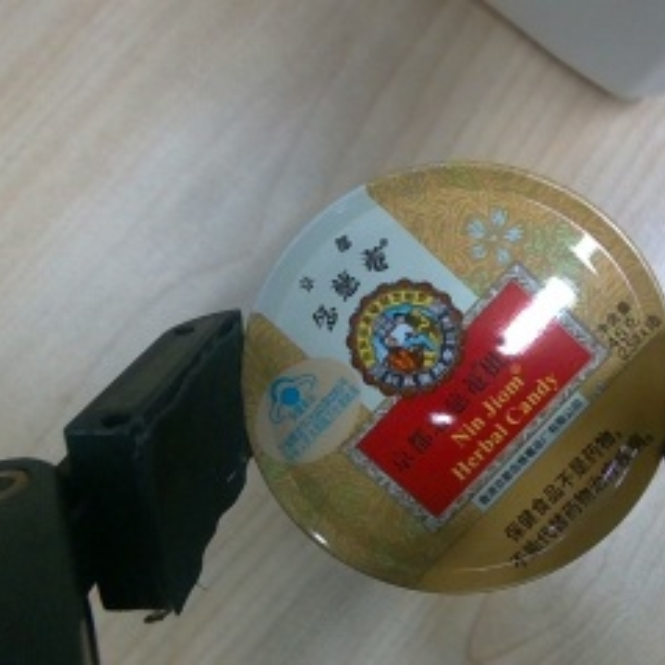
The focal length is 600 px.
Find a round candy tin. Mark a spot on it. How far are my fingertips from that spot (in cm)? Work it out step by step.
Where the fingertips would meet: pixel (453, 372), depth ≈ 11.4 cm
Round candy tin: pixel (461, 380), depth ≈ 8.7 cm
Forward = object depth − fingertip depth = 8.7 − 11.4 = -2.7 cm
Right of the fingertips ≈ -0.1 cm
Down from the fingertips ≈ -0.1 cm
Distance = √(forward² + right² + down²) = √((-2.7)² + (-0.1)² + (-0.1)²) = 2.7 cm
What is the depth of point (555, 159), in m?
0.161
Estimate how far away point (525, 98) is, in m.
0.162
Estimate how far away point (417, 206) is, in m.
0.086
